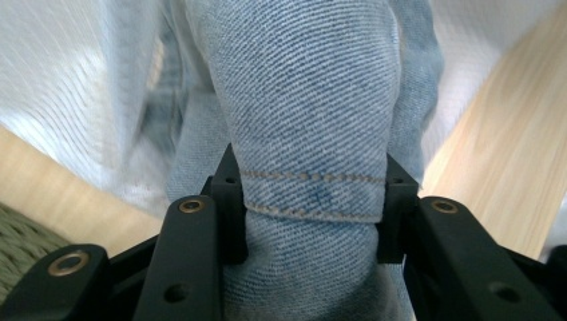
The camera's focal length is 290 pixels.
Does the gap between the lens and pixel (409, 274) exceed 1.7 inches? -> Yes
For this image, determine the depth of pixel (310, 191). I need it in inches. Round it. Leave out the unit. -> 3
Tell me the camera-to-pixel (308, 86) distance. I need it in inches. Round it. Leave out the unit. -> 3
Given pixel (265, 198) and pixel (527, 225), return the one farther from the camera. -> pixel (527, 225)
